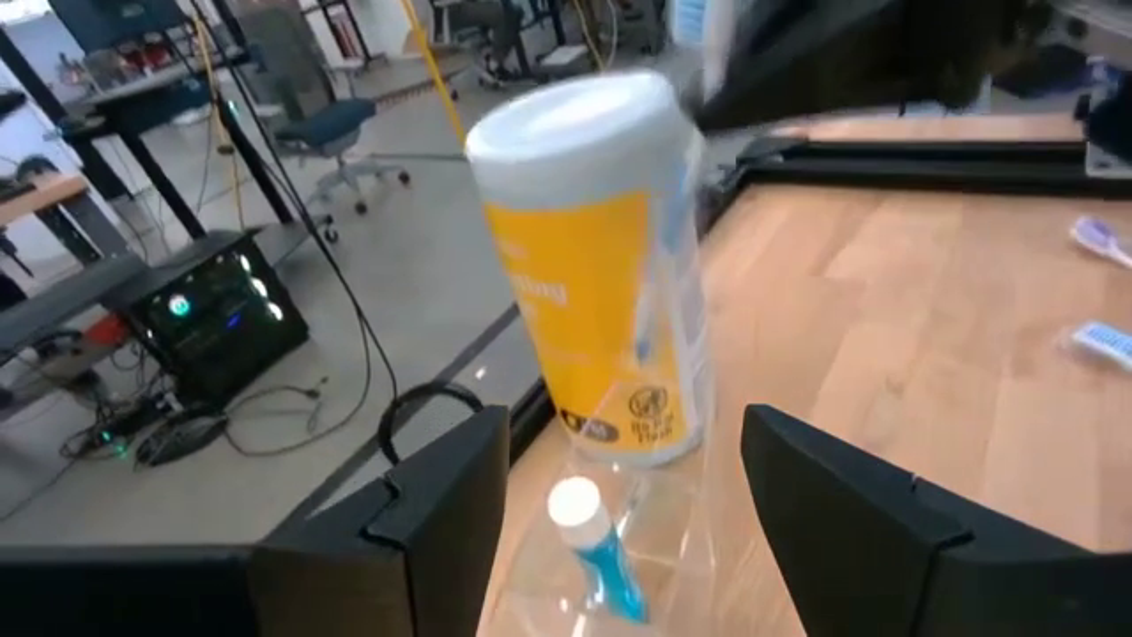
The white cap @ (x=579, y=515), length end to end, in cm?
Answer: 2.9
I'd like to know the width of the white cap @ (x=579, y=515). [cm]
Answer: 2.0
